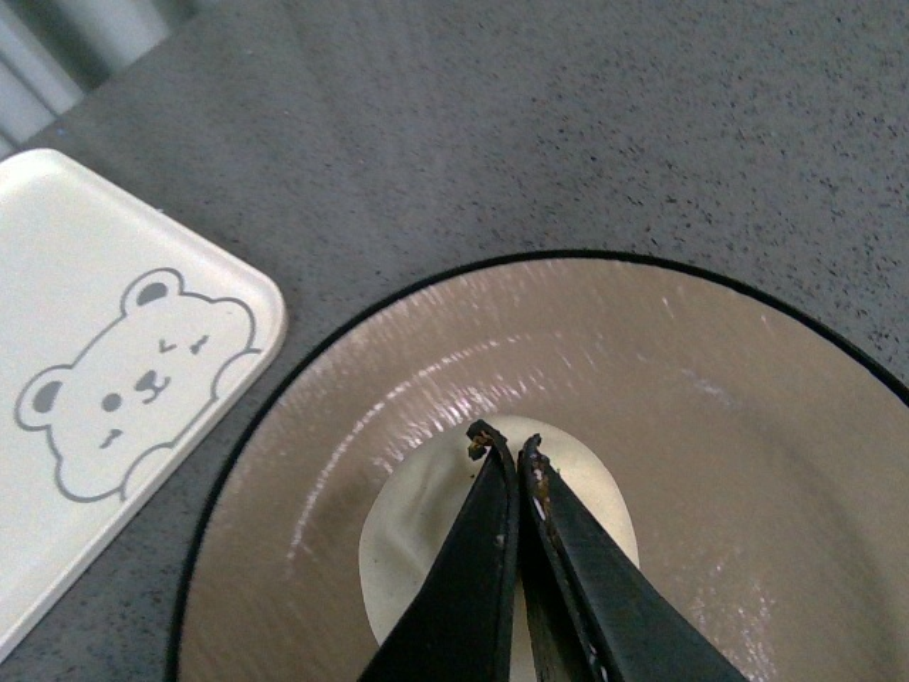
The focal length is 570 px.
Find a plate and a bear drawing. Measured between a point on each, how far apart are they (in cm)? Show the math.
Plate: at (749, 436), depth: about 17.7 cm
Bear drawing: at (149, 375), depth: about 27.3 cm
Offset in the image plane: about 24.1 cm
Depth offset = 27.3 - 17.7 = 9.6 cm
Distance = sqrt(offset in the image plane^2 + depth offset^2) = sqrt(24.1^2 + 9.6^2) = 25.9 cm
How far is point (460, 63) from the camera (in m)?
0.35
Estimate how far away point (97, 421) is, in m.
0.27
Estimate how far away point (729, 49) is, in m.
0.31
